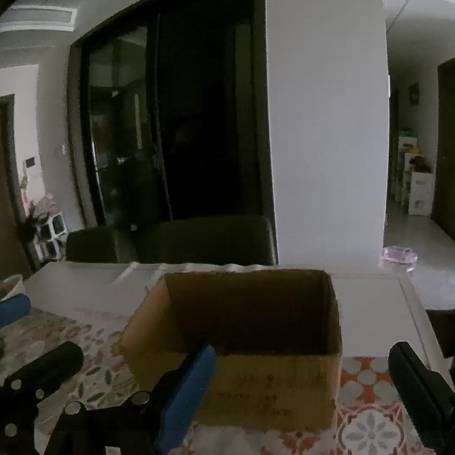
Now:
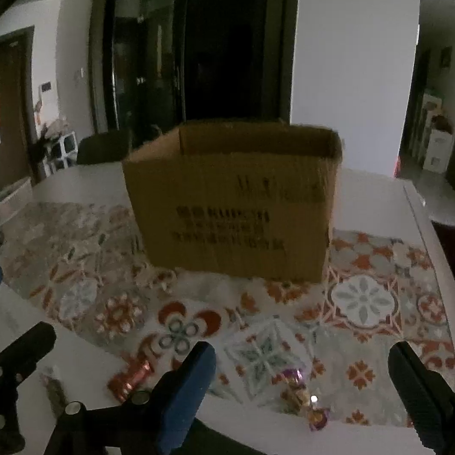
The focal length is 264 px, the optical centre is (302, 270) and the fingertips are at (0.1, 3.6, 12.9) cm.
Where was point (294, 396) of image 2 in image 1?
out of view
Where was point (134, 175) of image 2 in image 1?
[136, 361]
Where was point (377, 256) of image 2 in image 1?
[380, 383]
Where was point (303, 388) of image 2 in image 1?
out of view
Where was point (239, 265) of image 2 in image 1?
[252, 422]
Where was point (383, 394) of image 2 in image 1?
out of view
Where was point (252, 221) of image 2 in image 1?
[260, 401]
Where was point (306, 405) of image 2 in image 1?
out of view
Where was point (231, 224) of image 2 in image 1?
[240, 402]
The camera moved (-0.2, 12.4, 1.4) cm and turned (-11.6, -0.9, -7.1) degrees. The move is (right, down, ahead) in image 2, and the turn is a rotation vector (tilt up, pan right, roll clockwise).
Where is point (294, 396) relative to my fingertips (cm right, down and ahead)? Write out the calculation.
In image 1: out of view, so can't triangulate
Depth by eye: about 20.1 cm
Right of the camera: about -0.6 cm
Down from the camera: about 10.4 cm
Offset = (right, down, depth) - fingertips = (-0.6, 10.4, 20.1) - (0.1, 3.6, 12.9) = (-0.7, 6.8, 7.2) cm
If I closed now, would that point be between the fingertips? no
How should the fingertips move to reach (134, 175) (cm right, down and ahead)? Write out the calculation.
In image 1: (136, 361)
Lens distortion: too large to triangulate
Depth by eye: about 22.2 cm
Right of the camera: about -17.6 cm
Down from the camera: about -10.0 cm
Offset = (right, down, depth) - fingertips = (-17.6, -10.0, 22.2) - (0.1, 3.6, 12.9) = (-17.7, -13.6, 9.3) cm
If I closed now, would that point be between the fingertips? no
